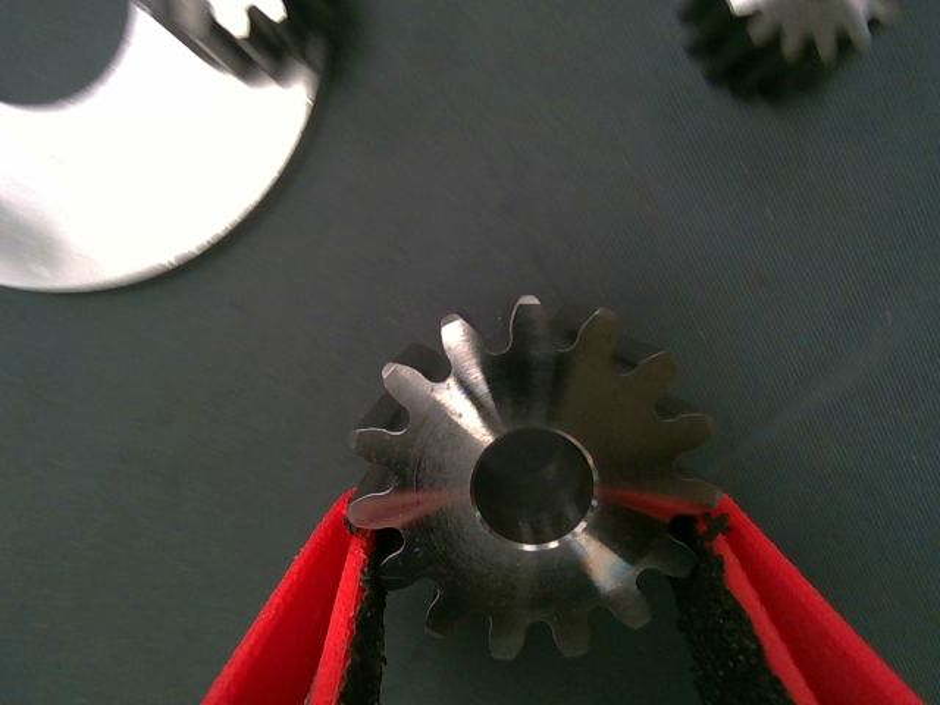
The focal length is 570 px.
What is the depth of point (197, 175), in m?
0.14
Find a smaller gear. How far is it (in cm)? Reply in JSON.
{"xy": [793, 38], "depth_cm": 12.3}
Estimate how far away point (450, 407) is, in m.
0.07
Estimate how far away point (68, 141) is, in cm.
13.2
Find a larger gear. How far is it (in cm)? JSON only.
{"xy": [536, 476], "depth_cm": 7.5}
